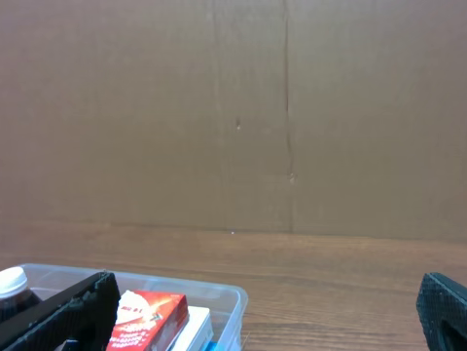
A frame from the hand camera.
### Is the bottle @ (18,298) located on the left relative to the gripper in this image?
yep

### The bottle @ (18,298): how far above or below the gripper axis, as the wrist camera sees it in metres?
0.201 metres down

### How far are the pincers' tips from the container @ (51,278) in metres?
about 0.420 metres

### Project the fingertip-to-bottle @ (18,298) vector onto the approach axis: how long is it in metres?
about 0.187 metres

